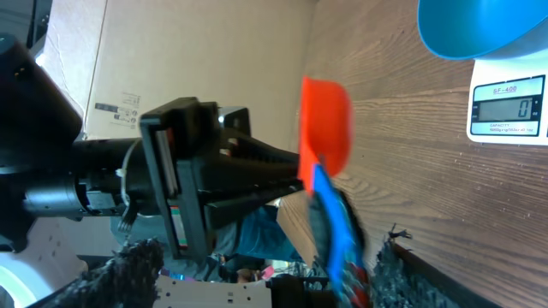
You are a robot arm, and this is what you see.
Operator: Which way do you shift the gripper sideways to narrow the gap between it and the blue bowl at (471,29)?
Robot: right
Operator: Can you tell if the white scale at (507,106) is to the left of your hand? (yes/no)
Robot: no
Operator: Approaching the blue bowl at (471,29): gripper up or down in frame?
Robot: up
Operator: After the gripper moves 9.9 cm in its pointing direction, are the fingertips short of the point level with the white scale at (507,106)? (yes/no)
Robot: yes
